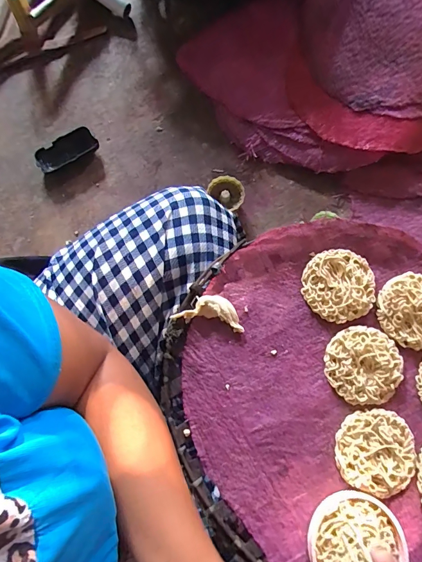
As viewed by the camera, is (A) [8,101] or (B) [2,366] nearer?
(B) [2,366]

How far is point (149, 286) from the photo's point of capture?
1.325 feet

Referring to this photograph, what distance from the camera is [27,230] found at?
0.615 m

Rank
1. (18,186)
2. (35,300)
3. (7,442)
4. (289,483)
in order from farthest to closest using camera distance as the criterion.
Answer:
(18,186) → (289,483) → (35,300) → (7,442)

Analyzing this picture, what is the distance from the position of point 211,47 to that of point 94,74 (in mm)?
232

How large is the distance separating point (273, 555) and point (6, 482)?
264mm

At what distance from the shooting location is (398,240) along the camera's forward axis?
0.391 metres

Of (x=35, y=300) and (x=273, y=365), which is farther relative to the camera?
(x=273, y=365)

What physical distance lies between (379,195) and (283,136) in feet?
0.660

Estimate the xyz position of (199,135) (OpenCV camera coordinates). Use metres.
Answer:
(-0.022, -0.274, 0.659)

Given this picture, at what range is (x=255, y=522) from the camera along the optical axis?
34.9 centimetres

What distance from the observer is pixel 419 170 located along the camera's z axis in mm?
632

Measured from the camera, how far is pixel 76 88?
2.186 feet

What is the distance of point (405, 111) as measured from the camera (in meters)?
0.610

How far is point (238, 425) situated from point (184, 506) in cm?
9.7

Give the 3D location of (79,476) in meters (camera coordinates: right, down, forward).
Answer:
(-0.085, 0.126, 0.236)

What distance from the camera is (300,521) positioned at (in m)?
0.351

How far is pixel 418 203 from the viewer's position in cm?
63.4

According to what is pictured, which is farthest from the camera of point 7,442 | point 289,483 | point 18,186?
point 18,186

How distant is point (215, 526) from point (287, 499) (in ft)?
0.237

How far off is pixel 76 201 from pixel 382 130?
545 mm

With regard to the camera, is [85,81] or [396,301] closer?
[396,301]

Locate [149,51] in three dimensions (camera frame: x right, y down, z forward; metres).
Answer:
(-0.121, -0.451, 0.677)
